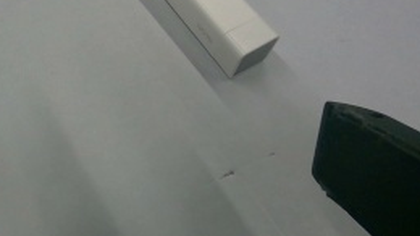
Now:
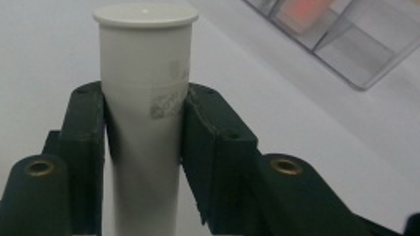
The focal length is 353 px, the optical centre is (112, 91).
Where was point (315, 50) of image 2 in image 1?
out of view
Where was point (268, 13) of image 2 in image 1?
out of view
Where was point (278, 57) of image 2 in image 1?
out of view
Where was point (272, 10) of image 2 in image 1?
out of view
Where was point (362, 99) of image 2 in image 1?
out of view
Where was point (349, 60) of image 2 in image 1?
out of view
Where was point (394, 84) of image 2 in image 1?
out of view
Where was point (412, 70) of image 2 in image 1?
out of view
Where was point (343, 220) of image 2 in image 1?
on the gripper
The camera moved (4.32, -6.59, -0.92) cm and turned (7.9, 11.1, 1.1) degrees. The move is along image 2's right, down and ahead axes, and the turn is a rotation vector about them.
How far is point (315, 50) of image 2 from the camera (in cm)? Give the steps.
In image 1: out of view, so can't triangulate
Depth ≈ 25.0 cm
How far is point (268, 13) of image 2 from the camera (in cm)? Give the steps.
In image 1: out of view, so can't triangulate
Depth ≈ 26.9 cm
